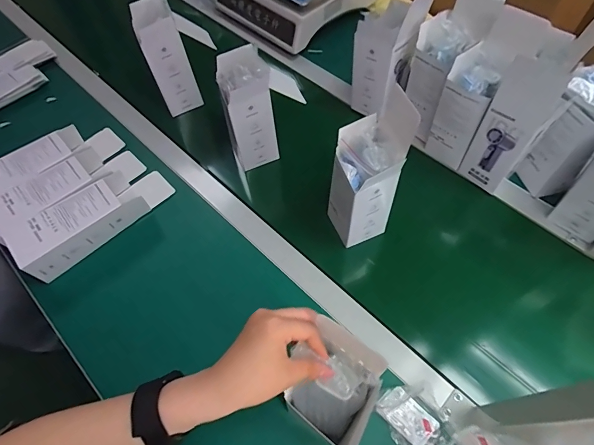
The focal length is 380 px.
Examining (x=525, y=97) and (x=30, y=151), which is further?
(x=30, y=151)

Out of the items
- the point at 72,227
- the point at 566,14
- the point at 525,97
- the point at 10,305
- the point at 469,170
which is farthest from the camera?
the point at 10,305

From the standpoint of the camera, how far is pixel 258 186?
1.057m

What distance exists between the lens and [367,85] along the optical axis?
0.691m

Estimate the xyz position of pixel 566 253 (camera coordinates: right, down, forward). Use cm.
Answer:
(50.2, 5.8, 70.6)

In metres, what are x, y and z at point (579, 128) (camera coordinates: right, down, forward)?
(0.390, -0.131, 0.525)

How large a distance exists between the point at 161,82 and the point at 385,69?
40.7 cm

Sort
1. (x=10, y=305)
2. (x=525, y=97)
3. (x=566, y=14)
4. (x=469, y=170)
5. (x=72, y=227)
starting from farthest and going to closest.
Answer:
(x=10, y=305) → (x=566, y=14) → (x=469, y=170) → (x=72, y=227) → (x=525, y=97)

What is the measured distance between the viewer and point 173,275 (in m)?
0.652

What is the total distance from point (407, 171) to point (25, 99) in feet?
2.682

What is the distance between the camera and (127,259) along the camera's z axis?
0.627 metres

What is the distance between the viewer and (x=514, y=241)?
0.752 meters

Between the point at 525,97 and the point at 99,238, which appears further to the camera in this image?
the point at 99,238

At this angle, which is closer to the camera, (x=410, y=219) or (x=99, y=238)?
(x=99, y=238)

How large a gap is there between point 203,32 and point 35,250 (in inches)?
18.54

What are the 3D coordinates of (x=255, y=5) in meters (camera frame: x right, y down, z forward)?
(-0.092, -0.479, 0.839)

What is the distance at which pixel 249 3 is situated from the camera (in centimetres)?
84.4

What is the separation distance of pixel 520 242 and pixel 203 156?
701 mm

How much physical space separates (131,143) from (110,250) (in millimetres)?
229

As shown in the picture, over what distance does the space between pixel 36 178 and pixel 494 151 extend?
0.720m

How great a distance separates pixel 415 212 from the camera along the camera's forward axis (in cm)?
79.8

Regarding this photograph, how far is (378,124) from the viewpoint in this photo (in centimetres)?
49.8

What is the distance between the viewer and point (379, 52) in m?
0.620
